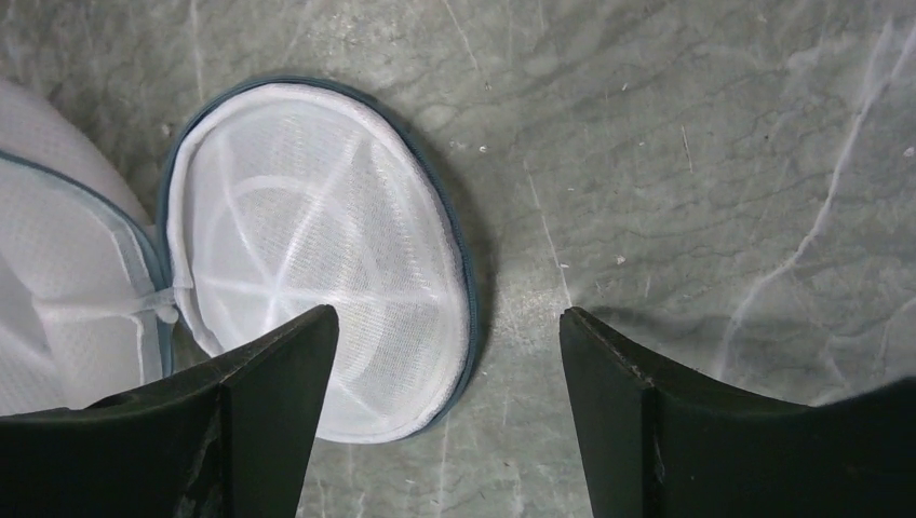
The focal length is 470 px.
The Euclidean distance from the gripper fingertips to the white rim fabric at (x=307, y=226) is 6.8 centimeters.
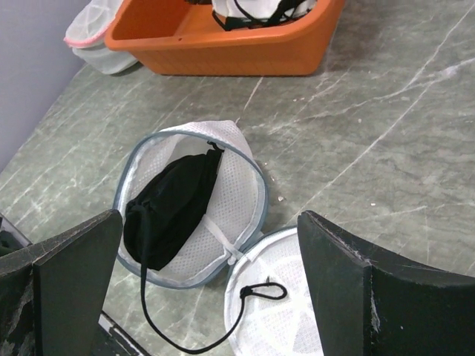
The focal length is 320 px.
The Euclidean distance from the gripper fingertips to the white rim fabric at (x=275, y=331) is 20.1 centimeters.
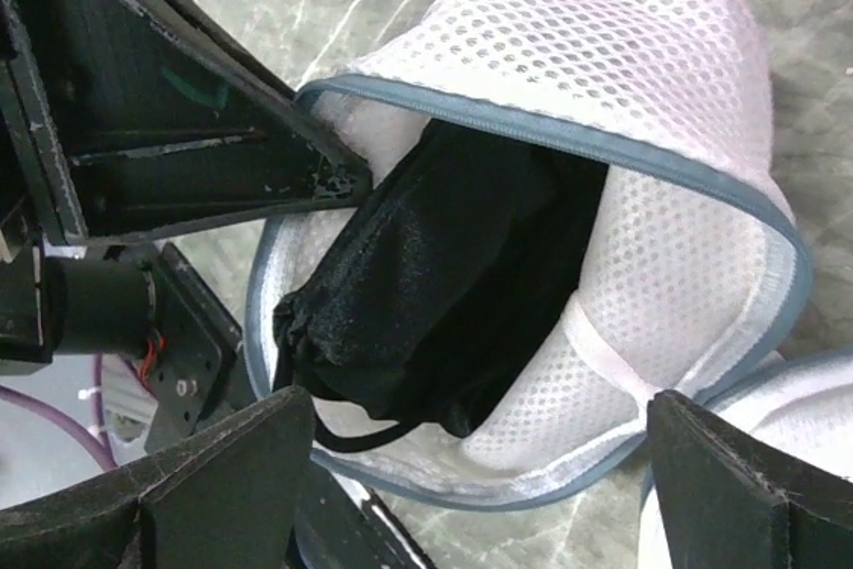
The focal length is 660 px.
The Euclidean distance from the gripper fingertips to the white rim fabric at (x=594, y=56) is 8.2 centimeters.
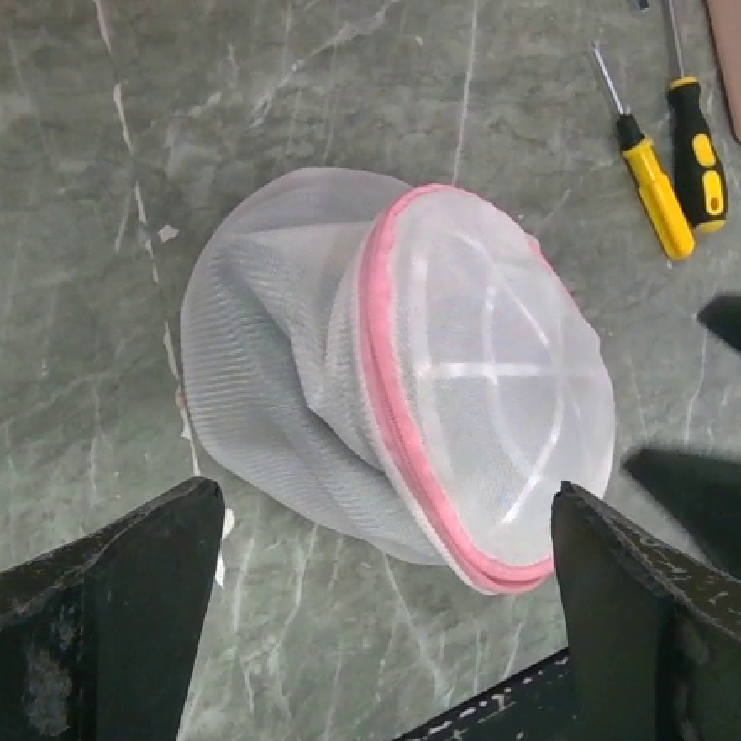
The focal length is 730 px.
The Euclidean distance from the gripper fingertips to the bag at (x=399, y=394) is 7.0 centimeters.
